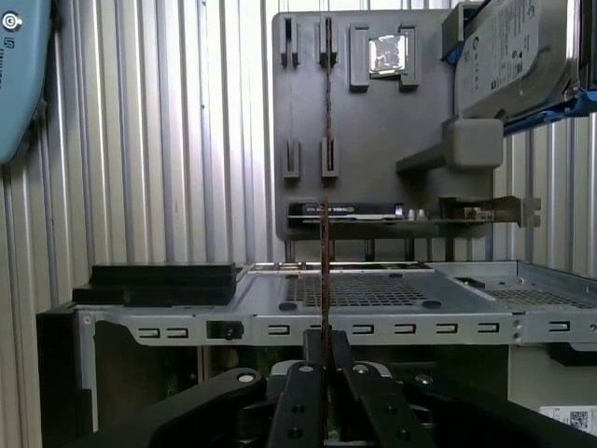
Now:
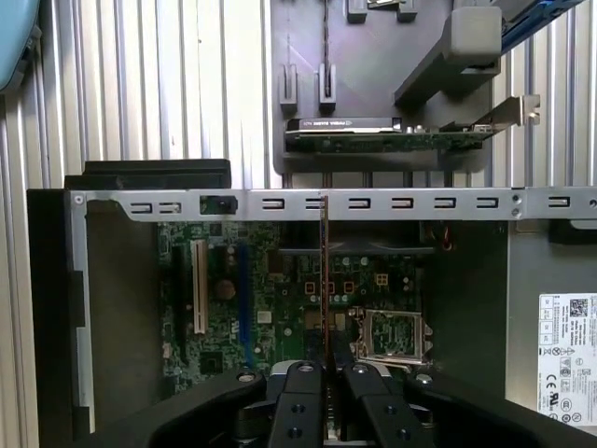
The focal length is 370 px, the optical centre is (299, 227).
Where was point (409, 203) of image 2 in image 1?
[412, 328]
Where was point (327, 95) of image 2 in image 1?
[330, 169]
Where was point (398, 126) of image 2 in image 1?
[401, 211]
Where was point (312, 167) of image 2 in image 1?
[315, 235]
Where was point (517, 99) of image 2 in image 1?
[518, 200]
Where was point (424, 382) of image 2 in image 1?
on the gripper
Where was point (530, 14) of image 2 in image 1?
[530, 115]
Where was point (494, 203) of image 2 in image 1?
[495, 327]
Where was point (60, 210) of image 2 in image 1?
[68, 333]
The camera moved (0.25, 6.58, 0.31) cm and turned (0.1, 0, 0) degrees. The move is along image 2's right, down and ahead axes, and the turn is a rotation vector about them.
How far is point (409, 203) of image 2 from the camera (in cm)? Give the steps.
Match in image 1: (412, 328)
Lens distortion: small
With the camera's turn undone = (412, 328) rotated by (-0.1, 0, 0) degrees = (412, 329)
Shift in y = 329 - 203 = 126 px
Pixels from centre = 329 - 227 = 102 px
Depth = (focal length · move down - pixels from centre · move ahead) / shift = (370 · 6.58 - 102 · 0.31) / 126 = (2434.6 - 31.62) / 126 = 2402.98 / 126 = 19.1 cm
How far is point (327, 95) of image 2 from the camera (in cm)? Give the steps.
Match in image 1: (330, 169)
Lens distortion: small
With the camera's turn undone = (330, 169) rotated by (-0.1, 0, 0) degrees = (330, 170)
Shift in y = 170 - 95 = 75 px
Pixels from centre = 170 - 227 = -57 px
Depth = (focal length · move down - pixels from centre · move ahead) / shift = (370 · 6.58 - (-57) · 0.31) / 75 = (2434.6 - (-17.67)) / 75 = 2452.27 / 75 = 32.7 cm
